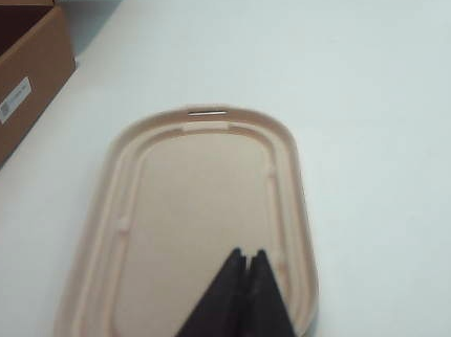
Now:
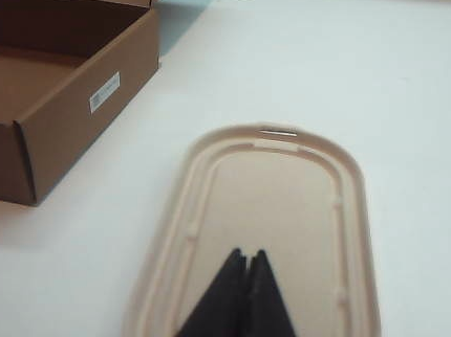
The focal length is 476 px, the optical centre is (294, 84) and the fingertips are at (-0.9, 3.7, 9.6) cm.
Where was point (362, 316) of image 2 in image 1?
[302, 276]
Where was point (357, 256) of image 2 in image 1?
[293, 221]
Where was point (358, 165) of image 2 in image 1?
[290, 132]
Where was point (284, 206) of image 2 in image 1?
[219, 184]
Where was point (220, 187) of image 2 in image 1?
[150, 177]
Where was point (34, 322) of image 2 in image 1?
out of view
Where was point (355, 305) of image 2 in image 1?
[293, 266]
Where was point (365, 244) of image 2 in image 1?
[301, 207]
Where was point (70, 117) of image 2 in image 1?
out of view
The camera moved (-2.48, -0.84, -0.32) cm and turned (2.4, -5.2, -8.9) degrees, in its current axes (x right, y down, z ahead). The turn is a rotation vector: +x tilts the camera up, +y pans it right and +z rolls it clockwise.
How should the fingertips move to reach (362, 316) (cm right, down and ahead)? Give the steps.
Same point in image 1: (302, 276)
Lens distortion: small
Corrected for the turn = (302, 276) rotated by (-2.4, 5.2, 8.9) degrees = (314, 302)
Shift in x = 314 − 362 = -48 px
Pixels from centre = 314 − 294 = 20 px
Depth = (focal length × move right − pixels from centre × move ahead) / shift = (476 × (-2.48) − 20 × (-0.32)) / (-48) = (-1180.48 − (-6.4)) / (-48) = -1174.08 / (-48) = 24.5 cm
Right of the camera = (x − centre x) × depth / focal length = (362 − 294) × 24.5 / 476 = 3.5 cm
Down from the camera = (y − centre y) × depth / focal length = (316 − 84) × 24.5 / 476 = 11.9 cm
From the fingertips = (right, down, depth) − fingertips = (3.5, 11.9, 24.5) − (-0.9, 3.7, 9.6) = (4.4, 8.2, 14.9) cm
If I closed now, would that point be between the fingertips? no
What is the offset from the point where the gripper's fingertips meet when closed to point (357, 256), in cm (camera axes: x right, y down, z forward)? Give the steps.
Same point in image 1: (293, 221)
Lens distortion: small
Corrected for the turn = (293, 221) rotated by (-2.4, 5.2, 8.9) degrees = (313, 245)
Shift in x = 313 − 357 = -44 px
Pixels from centre = 313 − 294 = 19 px
Depth = (focal length × move right − pixels from centre × move ahead) / shift = (476 × (-2.48) − 19 × (-0.32)) / (-44) = (-1180.48 − (-6.08)) / (-44) = -1174.4 / (-44) = 26.7 cm
Right of the camera = (x − centre x) × depth / focal length = (357 − 294) × 26.7 / 476 = 3.5 cm
Down from the camera = (y − centre y) × depth / focal length = (256 − 84) × 26.7 / 476 = 9.6 cm
From the fingertips = (right, down, depth) − fingertips = (3.5, 9.6, 26.7) − (-0.9, 3.7, 9.6) = (4.4, 5.9, 17.1) cm
If I closed now, would that point be between the fingertips? no
